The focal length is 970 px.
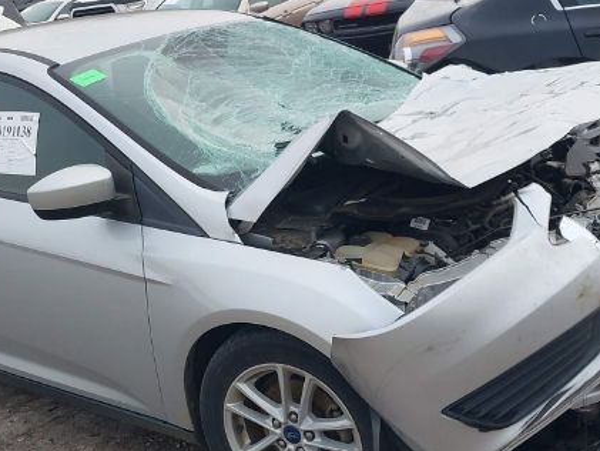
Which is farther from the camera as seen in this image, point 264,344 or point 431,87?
point 431,87

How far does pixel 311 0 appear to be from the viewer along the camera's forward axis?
41.5 ft

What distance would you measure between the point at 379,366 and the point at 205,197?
2.90 ft

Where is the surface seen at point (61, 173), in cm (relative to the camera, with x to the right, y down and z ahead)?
(-81, -18, 329)

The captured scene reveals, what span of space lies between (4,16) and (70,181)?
6.34 m

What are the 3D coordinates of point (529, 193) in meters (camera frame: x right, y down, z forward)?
(0.73, -0.10, 3.16)

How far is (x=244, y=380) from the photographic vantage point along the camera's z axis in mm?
3142

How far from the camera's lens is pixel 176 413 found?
3411 millimetres

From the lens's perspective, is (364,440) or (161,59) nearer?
(364,440)

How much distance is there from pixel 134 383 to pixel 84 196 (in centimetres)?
74

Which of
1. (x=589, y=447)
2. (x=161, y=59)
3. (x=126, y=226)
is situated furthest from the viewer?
(x=161, y=59)

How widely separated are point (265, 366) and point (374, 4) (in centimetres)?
642

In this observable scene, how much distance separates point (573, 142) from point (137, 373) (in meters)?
1.83

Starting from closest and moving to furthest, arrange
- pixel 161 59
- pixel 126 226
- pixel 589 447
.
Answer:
1. pixel 589 447
2. pixel 126 226
3. pixel 161 59

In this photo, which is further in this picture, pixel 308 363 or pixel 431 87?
pixel 431 87

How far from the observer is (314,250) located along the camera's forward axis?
3066 mm

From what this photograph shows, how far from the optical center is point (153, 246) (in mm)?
3298

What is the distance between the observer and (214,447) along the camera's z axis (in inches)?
130

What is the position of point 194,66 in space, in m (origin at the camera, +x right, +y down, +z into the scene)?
(-0.44, -0.65, 4.00)

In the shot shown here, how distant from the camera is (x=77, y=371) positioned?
146 inches

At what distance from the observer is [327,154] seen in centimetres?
333

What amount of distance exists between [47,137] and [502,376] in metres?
1.95

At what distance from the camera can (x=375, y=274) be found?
305 cm
